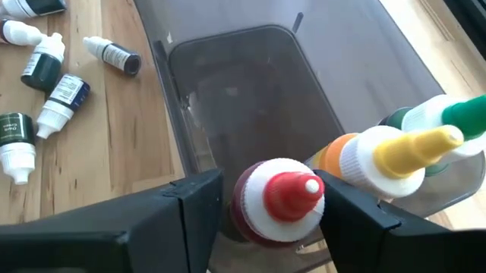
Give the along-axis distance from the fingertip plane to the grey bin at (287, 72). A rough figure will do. About 126 mm
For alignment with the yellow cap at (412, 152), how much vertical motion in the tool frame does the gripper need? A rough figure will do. Up by 23 mm
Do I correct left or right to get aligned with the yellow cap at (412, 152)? Right
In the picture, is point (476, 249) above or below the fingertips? Below
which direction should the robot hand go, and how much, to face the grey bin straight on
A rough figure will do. Right by 24 mm, up by 33 mm
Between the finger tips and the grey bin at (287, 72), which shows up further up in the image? The grey bin at (287, 72)
